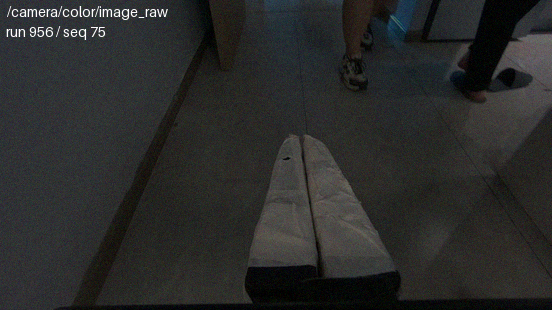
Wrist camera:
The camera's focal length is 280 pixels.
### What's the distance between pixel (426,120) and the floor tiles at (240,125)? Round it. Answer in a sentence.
It comes to 0.8 meters.

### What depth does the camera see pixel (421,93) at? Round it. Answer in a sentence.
Its depth is about 1.4 meters.

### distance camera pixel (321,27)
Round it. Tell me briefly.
Around 2.1 meters.

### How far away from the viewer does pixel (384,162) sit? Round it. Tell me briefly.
Looks like 1.1 meters.

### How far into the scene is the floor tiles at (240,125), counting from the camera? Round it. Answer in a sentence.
That's 1.2 meters.

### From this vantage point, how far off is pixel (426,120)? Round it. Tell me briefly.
Around 1.2 meters.

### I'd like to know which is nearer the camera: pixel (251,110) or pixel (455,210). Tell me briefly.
Closer: pixel (455,210)

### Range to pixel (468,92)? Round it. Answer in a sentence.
The depth is 1.3 meters.

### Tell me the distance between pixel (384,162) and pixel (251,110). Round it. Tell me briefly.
Roughly 0.6 meters in a straight line.

